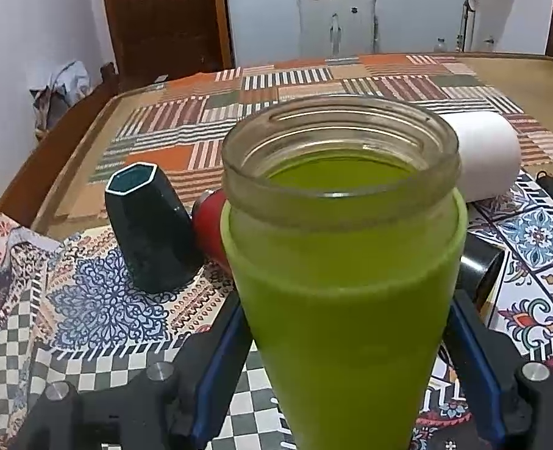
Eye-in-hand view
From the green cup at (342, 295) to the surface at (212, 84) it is 49 inches.
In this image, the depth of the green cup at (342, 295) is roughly 3 inches.
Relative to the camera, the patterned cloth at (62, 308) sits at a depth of 12 inches.
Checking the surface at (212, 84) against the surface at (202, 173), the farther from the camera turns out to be the surface at (212, 84).
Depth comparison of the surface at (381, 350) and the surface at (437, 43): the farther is the surface at (437, 43).
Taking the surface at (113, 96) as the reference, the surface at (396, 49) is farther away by 29 inches.
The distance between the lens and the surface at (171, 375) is 3 inches.
